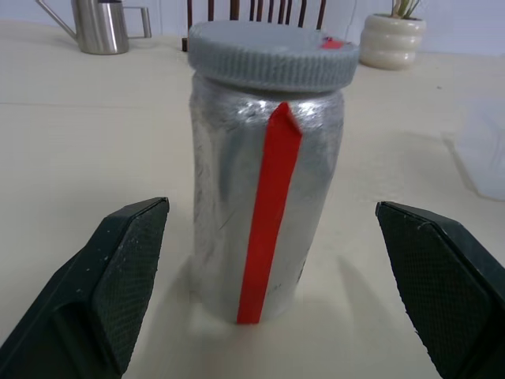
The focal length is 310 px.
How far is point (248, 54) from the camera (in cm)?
6.6
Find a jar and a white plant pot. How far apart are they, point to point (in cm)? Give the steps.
Jar: at (266, 189), depth ~ 8.0 cm
White plant pot: at (392, 39), depth ~ 49.1 cm
Gap in the image plane ~ 32.6 cm
Depth gap = 49.1 - 8.0 = 41.1 cm
Total distance = sqrt(gap in the image plane**2 + depth gap**2) = sqrt(32.6**2 + 41.1**2) = 52.5 cm
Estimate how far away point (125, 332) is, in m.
0.07
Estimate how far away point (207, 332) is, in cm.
11.4
